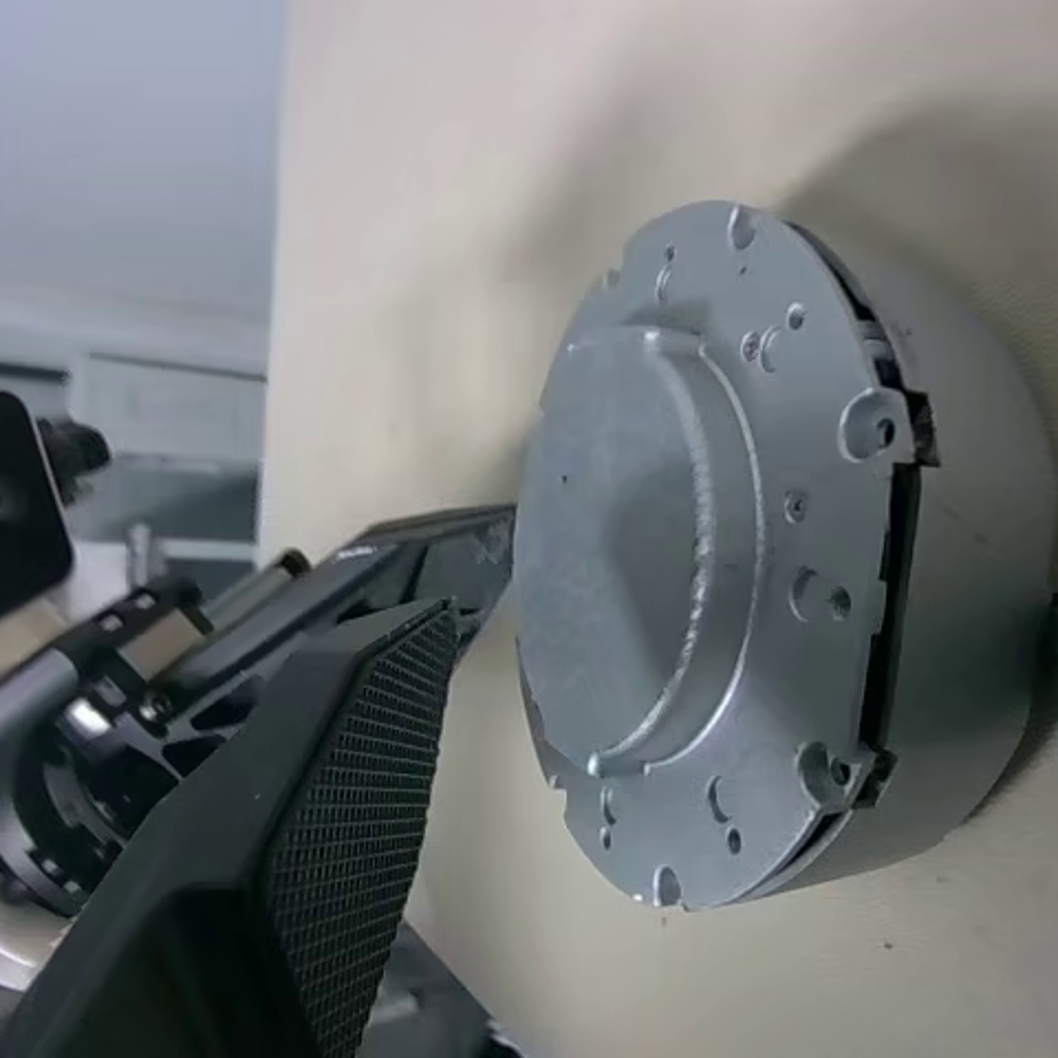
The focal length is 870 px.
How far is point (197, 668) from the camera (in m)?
0.153
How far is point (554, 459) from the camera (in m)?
0.126
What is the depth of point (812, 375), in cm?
8.7
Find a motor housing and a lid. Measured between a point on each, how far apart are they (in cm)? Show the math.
Motor housing: pixel (953, 574), depth ≈ 8.3 cm
Lid: pixel (679, 554), depth ≈ 9.8 cm
Gap in the image plane ≈ 2.5 cm
Depth gap = 9.8 - 8.3 = 1.5 cm
Straight-line distance = √(gap in the image plane² + depth gap²) = √(2.5² + 1.5²) = 2.9 cm
